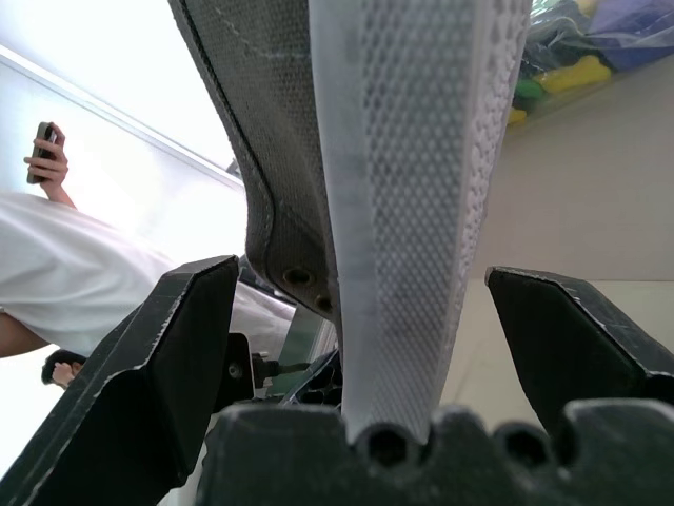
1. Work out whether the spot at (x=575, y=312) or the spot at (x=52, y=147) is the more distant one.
spot at (x=52, y=147)
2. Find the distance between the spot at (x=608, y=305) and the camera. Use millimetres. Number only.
72
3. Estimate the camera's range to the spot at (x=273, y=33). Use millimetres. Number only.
65
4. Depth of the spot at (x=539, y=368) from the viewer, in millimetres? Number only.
84
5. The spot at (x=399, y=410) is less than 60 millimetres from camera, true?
No
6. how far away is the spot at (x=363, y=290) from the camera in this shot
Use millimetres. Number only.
65
